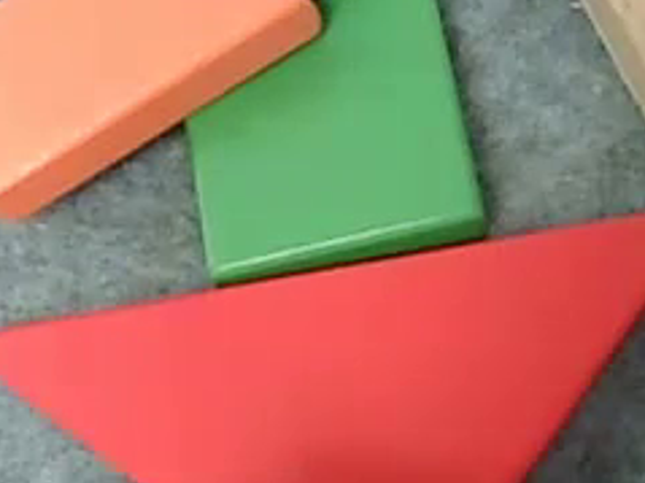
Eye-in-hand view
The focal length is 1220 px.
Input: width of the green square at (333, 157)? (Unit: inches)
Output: Approx. 1.4 in.
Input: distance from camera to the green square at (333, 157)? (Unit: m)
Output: Approx. 0.161 m.
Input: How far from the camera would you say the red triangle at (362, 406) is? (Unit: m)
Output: Approx. 0.149 m.
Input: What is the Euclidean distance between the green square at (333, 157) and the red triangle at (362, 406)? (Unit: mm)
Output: Approx. 35 mm.
